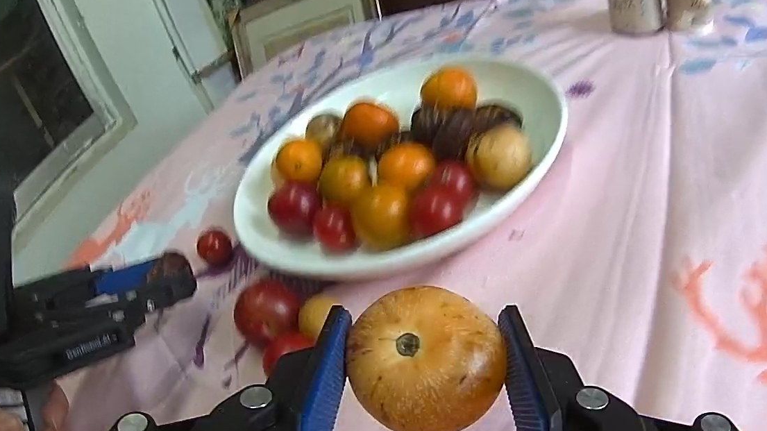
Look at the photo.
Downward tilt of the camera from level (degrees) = 35
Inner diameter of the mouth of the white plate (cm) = 24.6
